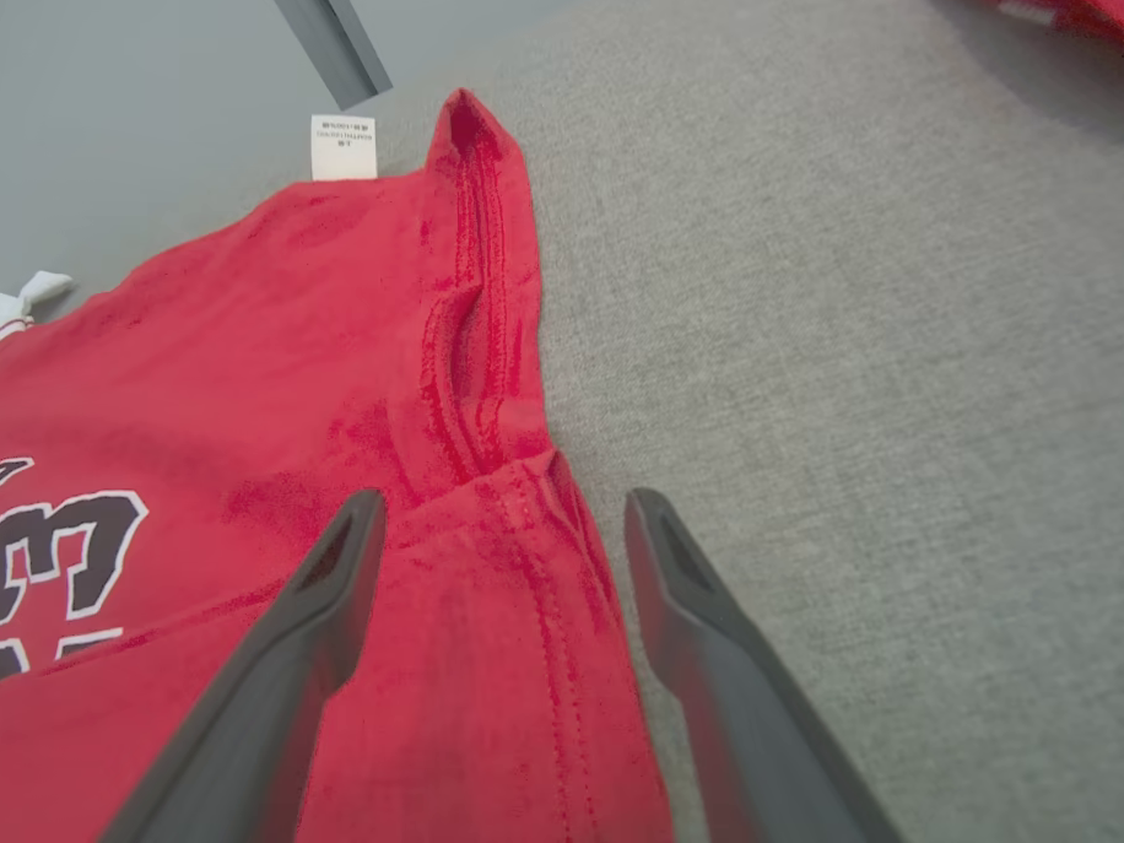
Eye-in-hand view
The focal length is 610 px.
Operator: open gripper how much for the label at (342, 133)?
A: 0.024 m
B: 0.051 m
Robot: A
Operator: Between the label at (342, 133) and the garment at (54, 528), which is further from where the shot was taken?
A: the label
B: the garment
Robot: A
